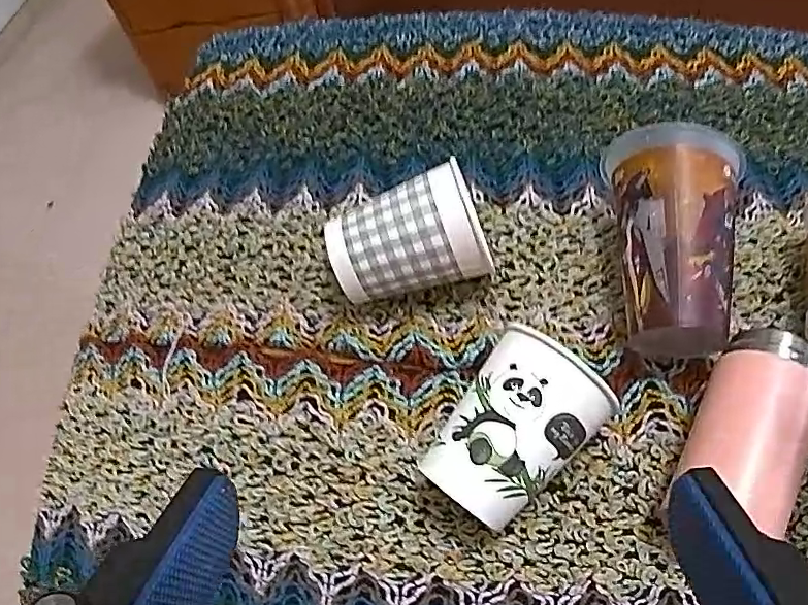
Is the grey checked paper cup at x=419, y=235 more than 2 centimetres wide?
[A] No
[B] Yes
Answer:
[B]
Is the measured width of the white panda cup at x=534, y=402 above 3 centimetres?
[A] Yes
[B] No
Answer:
[A]
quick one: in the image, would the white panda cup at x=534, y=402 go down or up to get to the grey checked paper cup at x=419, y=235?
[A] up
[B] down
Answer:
[A]
